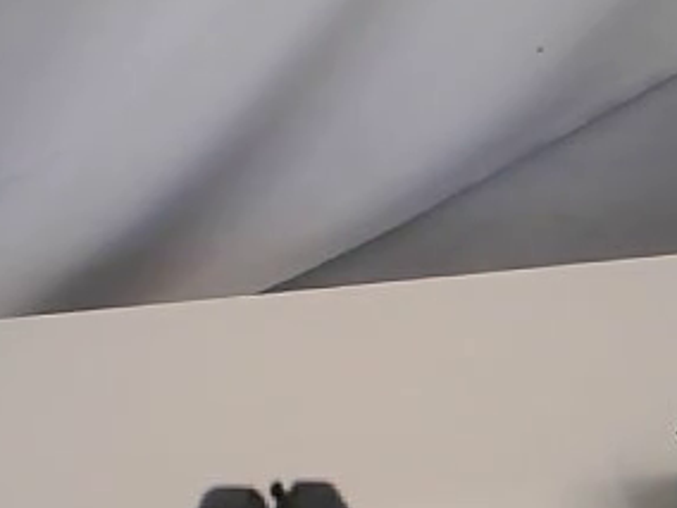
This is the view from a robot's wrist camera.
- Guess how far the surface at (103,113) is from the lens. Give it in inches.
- 36.9 inches
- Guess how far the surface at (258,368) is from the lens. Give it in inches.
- 24.4 inches
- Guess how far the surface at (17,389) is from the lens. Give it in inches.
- 24.5 inches
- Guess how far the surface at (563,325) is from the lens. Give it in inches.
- 24.9 inches
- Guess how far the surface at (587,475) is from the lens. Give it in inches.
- 19.6 inches
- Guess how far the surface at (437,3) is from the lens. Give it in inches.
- 36.3 inches
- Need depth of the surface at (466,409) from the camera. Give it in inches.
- 22.0 inches
